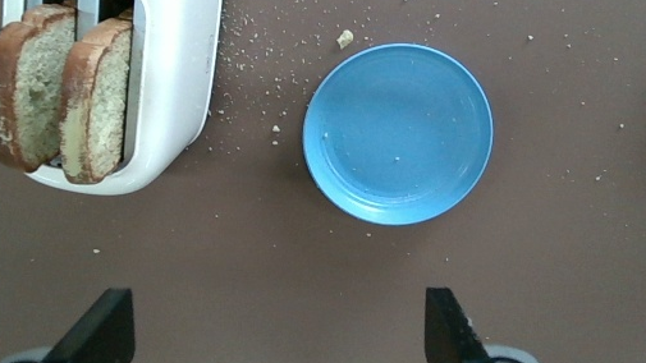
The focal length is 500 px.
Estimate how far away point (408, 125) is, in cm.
53.2
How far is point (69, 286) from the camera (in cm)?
58.9
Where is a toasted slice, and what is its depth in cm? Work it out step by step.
Position in the image: (24, 67)
Opposite edges: (14, 166), (36, 6)
Size in the image = sqrt((36 - 14)^2 + (166 - 6)^2) = 162 px
Physical size: about 10.6 cm
Distance from the camera = focal length * physical size / size in the image = 500 * 10.6 / 162 = 32.7 cm
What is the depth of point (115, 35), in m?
0.331
